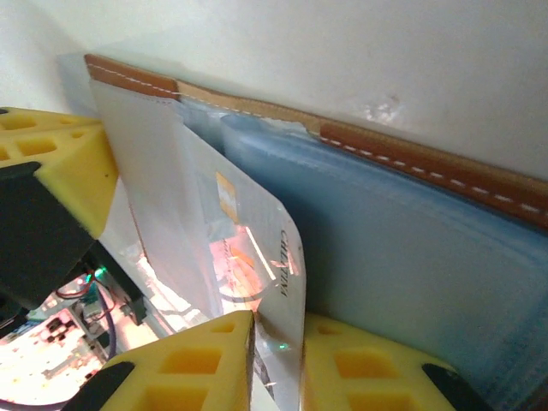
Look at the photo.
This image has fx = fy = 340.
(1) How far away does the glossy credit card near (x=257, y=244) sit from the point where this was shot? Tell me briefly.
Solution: Depth: 8.1 cm.
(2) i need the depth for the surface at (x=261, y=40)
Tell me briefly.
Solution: Roughly 6.5 cm.
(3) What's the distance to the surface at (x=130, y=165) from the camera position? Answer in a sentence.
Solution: The camera is 12.8 cm from the surface at (x=130, y=165).
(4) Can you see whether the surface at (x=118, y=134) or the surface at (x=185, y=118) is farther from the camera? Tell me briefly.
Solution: The surface at (x=118, y=134), by depth.
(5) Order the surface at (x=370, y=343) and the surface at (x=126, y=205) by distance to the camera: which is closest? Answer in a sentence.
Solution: That would be the surface at (x=370, y=343).
